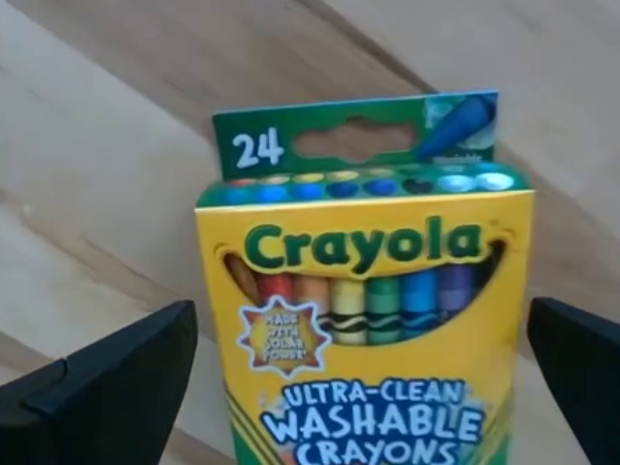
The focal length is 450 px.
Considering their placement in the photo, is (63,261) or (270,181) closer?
(270,181)

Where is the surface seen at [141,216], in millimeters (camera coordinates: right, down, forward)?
(-49, -5, 131)

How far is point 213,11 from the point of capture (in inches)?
4.42

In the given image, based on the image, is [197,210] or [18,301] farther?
[18,301]

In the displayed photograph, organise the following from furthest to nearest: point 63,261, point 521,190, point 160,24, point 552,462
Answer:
point 552,462
point 63,261
point 160,24
point 521,190

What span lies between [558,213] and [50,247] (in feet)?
0.488

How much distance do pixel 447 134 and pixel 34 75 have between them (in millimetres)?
109

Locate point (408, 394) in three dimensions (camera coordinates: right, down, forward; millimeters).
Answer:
(23, 38, 104)

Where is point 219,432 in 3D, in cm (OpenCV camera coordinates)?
(-3.2, 7.0, 15.7)

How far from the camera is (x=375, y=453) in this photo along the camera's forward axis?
10.9cm

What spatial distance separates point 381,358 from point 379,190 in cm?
3.8

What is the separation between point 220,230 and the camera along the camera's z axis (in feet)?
0.318

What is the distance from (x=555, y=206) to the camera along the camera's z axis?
4.93 inches

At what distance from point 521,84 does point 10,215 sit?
147 mm

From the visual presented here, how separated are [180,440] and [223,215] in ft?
0.337

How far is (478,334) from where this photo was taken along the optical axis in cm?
10.0

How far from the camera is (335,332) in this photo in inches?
3.99

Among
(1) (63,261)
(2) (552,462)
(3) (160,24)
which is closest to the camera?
(3) (160,24)

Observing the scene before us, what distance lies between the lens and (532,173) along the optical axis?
122 millimetres

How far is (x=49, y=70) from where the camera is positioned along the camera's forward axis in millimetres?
119

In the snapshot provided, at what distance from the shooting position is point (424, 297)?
3.88 inches

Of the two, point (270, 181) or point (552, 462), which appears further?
point (552, 462)

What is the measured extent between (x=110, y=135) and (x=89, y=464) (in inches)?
3.38
